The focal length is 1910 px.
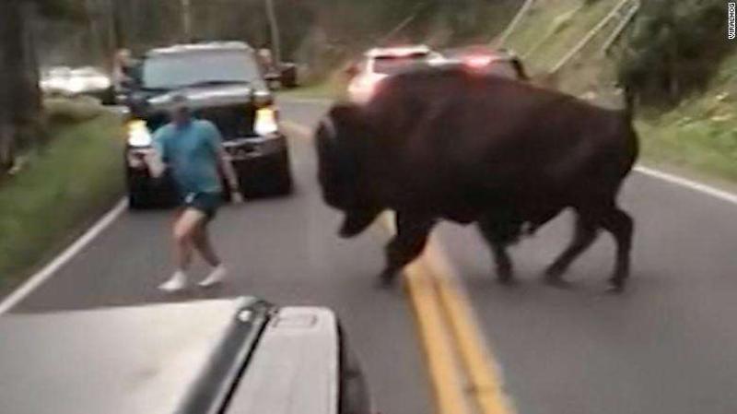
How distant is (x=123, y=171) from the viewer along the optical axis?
2625 cm

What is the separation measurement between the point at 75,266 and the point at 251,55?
7.85 m

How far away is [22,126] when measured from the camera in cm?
3359

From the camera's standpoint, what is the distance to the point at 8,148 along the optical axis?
31.5 meters

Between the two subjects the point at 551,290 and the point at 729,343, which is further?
the point at 551,290

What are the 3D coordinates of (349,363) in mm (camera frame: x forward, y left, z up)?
(4164, 41, -341)

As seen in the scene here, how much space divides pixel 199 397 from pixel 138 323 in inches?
30.4

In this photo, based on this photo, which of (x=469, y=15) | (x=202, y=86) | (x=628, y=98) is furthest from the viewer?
(x=469, y=15)

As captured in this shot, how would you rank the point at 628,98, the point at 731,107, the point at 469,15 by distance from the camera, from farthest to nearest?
the point at 469,15
the point at 731,107
the point at 628,98

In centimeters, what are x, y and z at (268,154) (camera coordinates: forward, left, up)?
(2311, 121, 63)

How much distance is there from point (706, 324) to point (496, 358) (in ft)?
5.77

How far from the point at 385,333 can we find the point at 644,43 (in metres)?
24.2

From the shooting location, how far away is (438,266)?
15.5m

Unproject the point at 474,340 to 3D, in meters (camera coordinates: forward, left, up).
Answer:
(11.74, -0.65, -0.82)

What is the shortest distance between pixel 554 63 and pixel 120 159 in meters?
18.9

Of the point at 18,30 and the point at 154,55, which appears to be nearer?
the point at 154,55

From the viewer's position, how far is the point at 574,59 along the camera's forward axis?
43.0m

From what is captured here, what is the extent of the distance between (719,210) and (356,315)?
728 cm

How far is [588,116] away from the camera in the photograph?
46.3 feet

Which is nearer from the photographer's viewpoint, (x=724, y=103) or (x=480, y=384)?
(x=480, y=384)

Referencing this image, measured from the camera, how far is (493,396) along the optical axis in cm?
991

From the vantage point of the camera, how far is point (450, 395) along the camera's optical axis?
392 inches

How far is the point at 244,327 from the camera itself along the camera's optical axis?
4.08 metres
